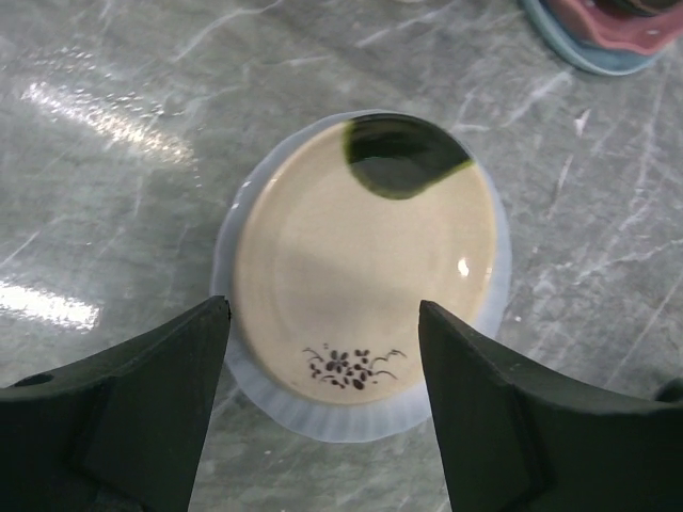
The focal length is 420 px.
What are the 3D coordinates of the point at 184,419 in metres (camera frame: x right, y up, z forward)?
(-0.040, -0.042, 0.107)

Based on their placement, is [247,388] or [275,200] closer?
[275,200]

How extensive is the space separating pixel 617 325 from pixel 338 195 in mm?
322

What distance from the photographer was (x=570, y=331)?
35.4 cm

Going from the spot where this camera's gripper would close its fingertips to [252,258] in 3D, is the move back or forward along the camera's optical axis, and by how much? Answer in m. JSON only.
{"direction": "forward", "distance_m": 0.032}

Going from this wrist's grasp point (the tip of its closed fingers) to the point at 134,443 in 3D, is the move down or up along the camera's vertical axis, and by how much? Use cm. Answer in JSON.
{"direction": "down", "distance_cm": 1.9}

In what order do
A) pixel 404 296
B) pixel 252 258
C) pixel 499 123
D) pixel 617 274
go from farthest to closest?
1. pixel 617 274
2. pixel 499 123
3. pixel 404 296
4. pixel 252 258

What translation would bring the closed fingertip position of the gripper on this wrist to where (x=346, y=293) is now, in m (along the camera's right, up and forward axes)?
(0.009, -0.001, 0.074)

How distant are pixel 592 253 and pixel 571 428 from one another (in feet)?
1.164

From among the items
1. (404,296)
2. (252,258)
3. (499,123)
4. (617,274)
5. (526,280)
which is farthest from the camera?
(617,274)

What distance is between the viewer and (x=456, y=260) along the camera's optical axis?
24.6cm

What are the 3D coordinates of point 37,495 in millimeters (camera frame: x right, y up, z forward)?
(-44, -35, 61)

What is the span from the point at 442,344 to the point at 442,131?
0.426 feet

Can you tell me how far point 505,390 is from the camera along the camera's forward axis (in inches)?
2.83

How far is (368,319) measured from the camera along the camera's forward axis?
0.770ft

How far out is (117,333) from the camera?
8.38 inches

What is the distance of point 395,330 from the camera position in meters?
0.243

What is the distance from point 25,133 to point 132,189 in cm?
4.9

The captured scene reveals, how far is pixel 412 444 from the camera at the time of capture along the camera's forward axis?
0.300m

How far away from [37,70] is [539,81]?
30.8 centimetres

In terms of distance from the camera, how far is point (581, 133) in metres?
0.327

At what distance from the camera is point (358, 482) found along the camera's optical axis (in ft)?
0.939

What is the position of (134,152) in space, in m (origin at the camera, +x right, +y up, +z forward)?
(-0.101, 0.053, 0.205)

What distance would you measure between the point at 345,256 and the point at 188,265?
8.4cm

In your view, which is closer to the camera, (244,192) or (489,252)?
(244,192)

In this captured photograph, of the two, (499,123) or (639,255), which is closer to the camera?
(499,123)

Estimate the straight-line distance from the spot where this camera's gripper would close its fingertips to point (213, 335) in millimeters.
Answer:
39
